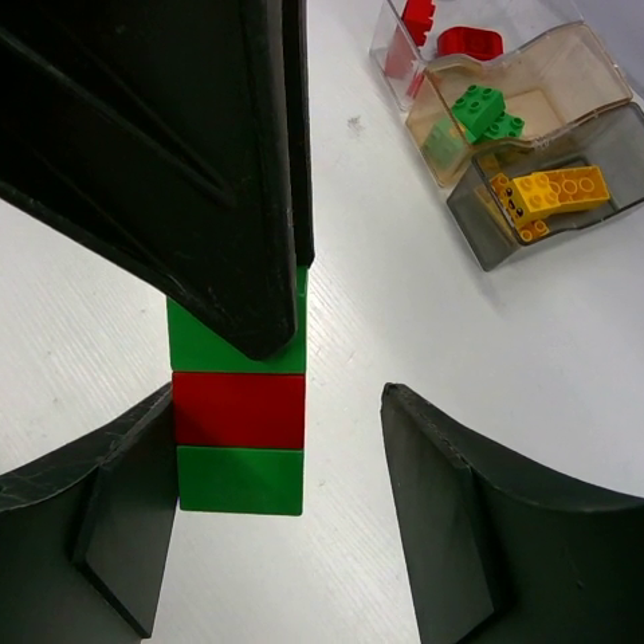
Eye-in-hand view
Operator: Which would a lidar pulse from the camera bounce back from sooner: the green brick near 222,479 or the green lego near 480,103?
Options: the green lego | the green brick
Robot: the green brick
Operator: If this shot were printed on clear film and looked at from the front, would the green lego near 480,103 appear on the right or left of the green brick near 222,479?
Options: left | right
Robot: right
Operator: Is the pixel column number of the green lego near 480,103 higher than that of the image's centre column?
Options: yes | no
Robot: yes
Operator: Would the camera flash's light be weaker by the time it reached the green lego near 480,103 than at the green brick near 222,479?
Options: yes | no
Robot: yes
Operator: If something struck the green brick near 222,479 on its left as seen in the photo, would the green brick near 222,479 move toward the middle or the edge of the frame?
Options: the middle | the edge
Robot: the middle
